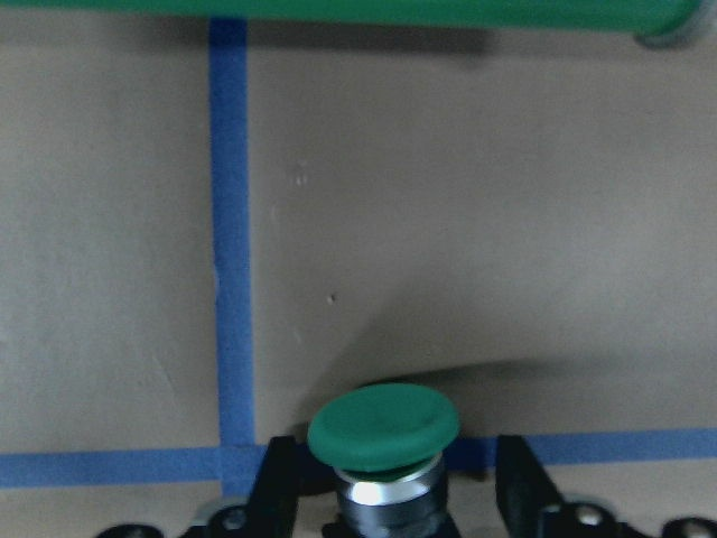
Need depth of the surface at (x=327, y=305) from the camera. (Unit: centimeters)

Depth: 15.1 cm.

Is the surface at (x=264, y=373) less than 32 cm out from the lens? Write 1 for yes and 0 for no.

1

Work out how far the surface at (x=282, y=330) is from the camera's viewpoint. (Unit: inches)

5.9 in, roughly.

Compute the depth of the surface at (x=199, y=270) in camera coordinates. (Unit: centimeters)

14.6 cm, roughly.

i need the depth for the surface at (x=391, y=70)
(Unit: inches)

It's 5.7 in away.

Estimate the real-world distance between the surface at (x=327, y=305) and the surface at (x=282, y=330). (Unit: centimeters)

Straight line: 1.5 cm.

